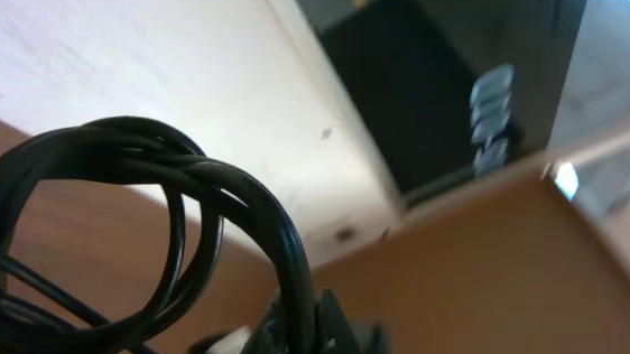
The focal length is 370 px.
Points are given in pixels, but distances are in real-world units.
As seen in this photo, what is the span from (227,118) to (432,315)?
743mm

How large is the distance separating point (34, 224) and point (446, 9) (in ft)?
2.07

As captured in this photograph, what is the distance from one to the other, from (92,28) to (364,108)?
443 mm

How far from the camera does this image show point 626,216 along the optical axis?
161.2cm

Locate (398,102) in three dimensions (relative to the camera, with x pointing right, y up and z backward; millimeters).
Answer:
(158, 141, -691)

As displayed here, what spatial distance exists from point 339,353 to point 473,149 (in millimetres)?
951

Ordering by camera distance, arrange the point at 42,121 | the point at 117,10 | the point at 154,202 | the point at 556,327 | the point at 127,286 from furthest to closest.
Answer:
the point at 556,327 → the point at 154,202 → the point at 127,286 → the point at 42,121 → the point at 117,10

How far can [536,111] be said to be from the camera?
0.85 meters

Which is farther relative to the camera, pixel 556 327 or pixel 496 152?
pixel 496 152

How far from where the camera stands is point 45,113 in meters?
0.46

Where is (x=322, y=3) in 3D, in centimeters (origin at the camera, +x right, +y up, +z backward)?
(1.0, 22.8, -47.9)

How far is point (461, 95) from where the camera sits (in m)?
0.73

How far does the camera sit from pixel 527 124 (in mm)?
891

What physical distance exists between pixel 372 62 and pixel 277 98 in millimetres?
170

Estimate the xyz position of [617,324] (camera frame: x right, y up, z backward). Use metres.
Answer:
(0.653, -0.318, -0.784)

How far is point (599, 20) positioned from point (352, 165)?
0.52 m

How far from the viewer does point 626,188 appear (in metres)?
1.54

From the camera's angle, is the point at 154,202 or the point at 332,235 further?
the point at 332,235

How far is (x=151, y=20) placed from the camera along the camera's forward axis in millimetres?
405

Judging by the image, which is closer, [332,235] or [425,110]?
[425,110]

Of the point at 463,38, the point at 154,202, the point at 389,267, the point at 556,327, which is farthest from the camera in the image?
the point at 389,267

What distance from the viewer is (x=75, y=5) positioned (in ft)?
1.21

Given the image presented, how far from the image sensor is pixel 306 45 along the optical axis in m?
0.50
